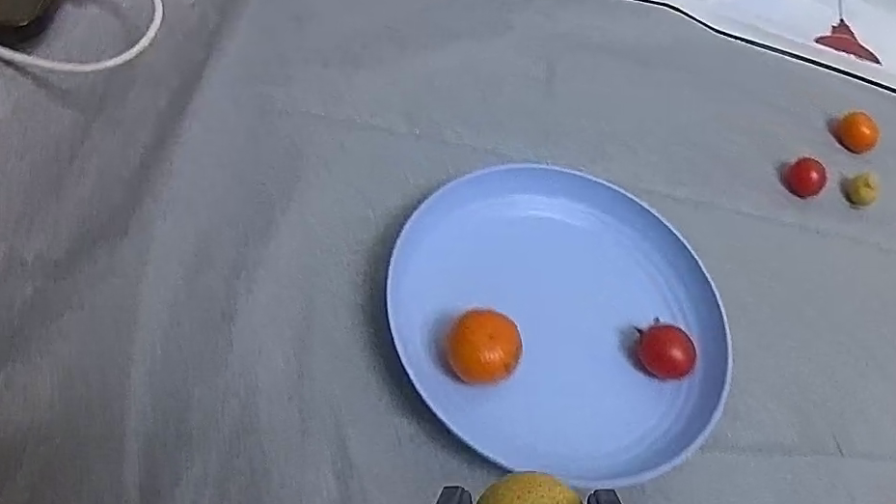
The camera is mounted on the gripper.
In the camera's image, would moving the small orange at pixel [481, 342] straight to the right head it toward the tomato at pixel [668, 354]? Yes
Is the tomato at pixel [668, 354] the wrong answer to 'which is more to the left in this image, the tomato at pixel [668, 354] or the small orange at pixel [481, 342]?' Yes
